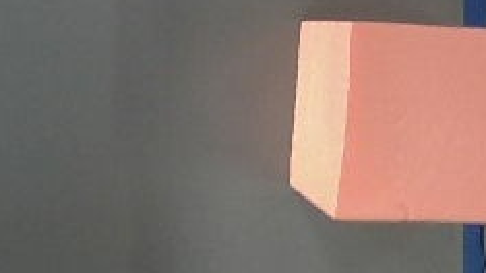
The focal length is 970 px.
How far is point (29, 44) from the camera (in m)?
0.336
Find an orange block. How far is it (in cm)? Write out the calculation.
Position in the image: (408, 123)
Opposite edges: (406, 219), (416, 25)
Span in pixels = √((416 - 406)² + (219 - 25)²) = 194 px
Actual span ≈ 6.0 cm
Distance from the camera = focal length · actual span / span in pixels = 970 · 6.0 / 194 = 30.0 cm
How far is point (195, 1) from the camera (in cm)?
34.4
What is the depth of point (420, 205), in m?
0.302
